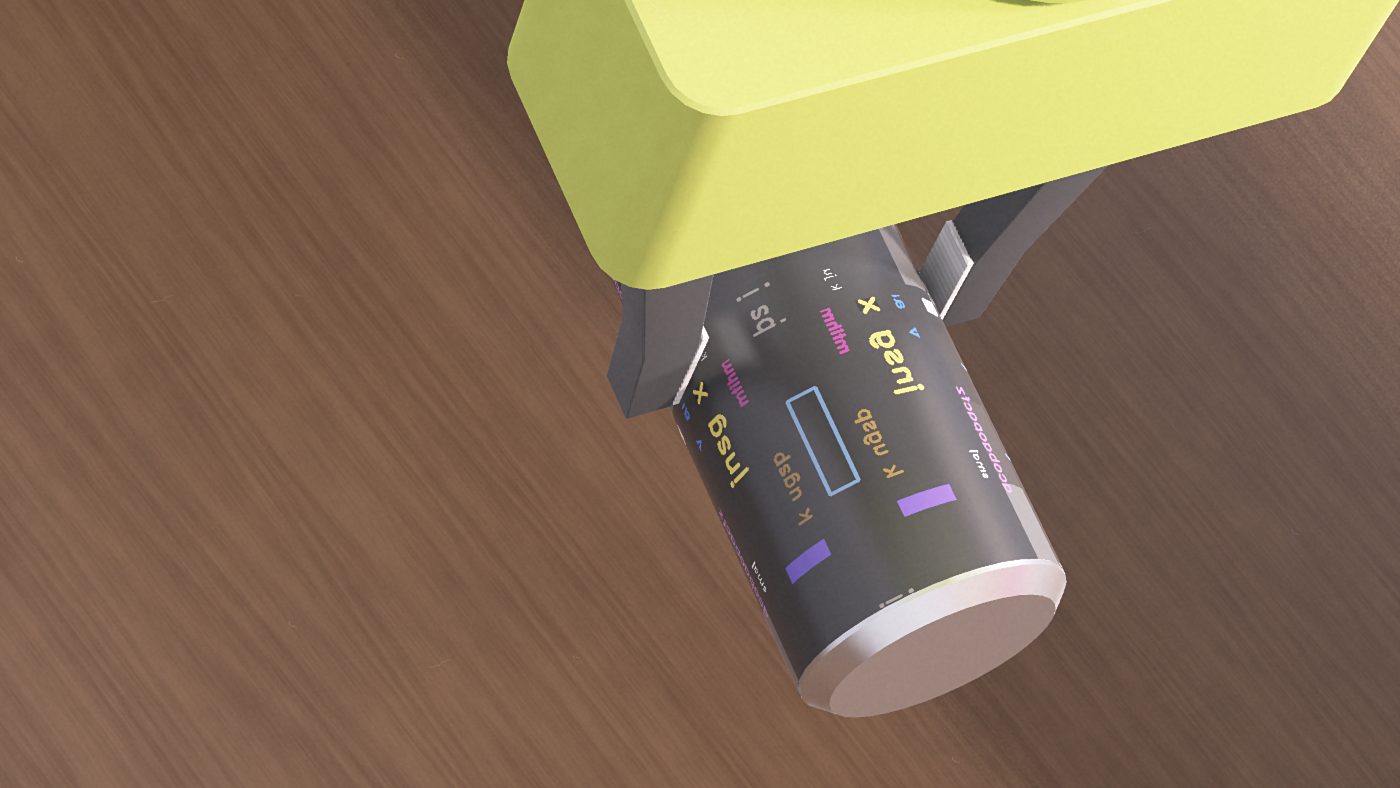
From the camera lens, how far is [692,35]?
25.57 inches

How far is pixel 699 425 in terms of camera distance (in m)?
0.792

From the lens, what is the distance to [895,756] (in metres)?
1.787

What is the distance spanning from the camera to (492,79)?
6.229 ft

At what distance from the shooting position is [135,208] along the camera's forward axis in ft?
6.005

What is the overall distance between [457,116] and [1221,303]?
350 millimetres

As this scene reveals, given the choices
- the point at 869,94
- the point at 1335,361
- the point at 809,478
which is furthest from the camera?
the point at 1335,361

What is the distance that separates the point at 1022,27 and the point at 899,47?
0.068ft

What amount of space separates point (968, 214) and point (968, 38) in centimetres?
13.7

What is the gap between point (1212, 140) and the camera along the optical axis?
1966 millimetres

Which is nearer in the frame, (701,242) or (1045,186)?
(701,242)

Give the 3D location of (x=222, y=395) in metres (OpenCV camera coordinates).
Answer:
(-0.199, 0.001, 1.798)

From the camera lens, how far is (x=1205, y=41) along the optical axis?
692mm

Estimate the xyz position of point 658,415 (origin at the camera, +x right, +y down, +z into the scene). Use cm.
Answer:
(-1.8, 0.9, 183.8)

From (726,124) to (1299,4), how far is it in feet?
0.348

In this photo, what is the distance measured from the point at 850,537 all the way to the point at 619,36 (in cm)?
14.3

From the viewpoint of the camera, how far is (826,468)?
0.773m

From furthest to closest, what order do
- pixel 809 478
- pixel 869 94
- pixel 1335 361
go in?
pixel 1335 361 > pixel 809 478 > pixel 869 94

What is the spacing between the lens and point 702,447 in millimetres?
793

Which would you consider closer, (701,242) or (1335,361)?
(701,242)

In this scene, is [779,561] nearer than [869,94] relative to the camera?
No

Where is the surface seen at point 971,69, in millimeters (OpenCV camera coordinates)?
(42, -50, 665)

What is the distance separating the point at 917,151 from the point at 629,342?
10.8cm
